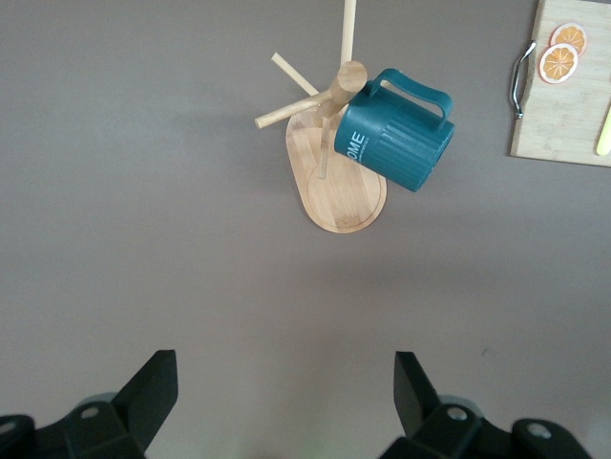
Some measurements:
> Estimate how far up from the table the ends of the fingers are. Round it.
0.45 m
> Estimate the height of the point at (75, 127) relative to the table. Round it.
0.00 m
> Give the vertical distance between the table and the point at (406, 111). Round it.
0.25 m
